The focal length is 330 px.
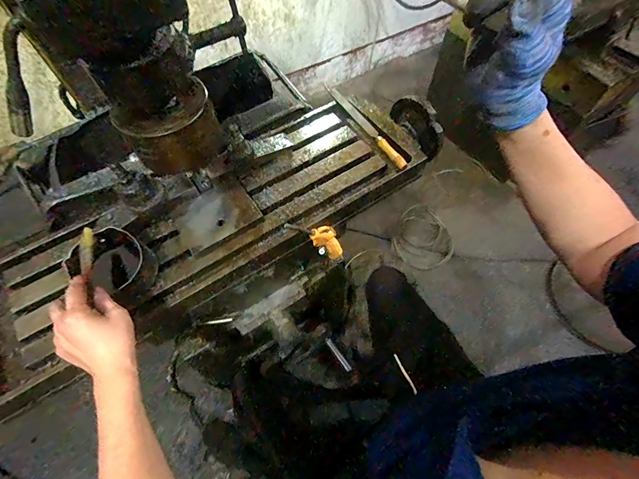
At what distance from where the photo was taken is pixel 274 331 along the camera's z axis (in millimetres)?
667

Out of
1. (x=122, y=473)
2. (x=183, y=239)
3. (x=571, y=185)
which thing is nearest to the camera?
(x=122, y=473)

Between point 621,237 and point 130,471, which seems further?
point 621,237

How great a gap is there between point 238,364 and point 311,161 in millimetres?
451

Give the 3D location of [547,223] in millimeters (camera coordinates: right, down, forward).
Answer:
(257, -18, 370)

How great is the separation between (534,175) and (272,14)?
167.7 cm

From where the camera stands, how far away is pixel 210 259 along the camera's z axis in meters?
0.533

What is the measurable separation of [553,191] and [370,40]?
1.967 meters

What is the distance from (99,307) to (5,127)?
55.76 inches

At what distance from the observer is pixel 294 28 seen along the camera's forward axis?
1.705 metres

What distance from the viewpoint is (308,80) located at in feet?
6.553

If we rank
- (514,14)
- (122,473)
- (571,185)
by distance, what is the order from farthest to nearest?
(571,185) → (122,473) → (514,14)

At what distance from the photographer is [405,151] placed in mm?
642

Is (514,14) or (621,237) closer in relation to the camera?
(514,14)

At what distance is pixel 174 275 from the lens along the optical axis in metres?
0.522

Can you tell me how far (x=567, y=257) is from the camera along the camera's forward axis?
0.374 metres

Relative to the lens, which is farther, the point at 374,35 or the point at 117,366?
the point at 374,35

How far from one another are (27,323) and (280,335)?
404 millimetres

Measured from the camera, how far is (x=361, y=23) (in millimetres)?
1853

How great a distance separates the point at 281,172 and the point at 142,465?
0.466 metres

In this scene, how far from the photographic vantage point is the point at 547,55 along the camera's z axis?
245 mm

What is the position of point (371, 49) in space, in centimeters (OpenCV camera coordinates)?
(31.6, -116.5, 200.9)

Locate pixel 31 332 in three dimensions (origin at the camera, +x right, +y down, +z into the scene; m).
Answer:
(-0.431, 0.138, 0.489)
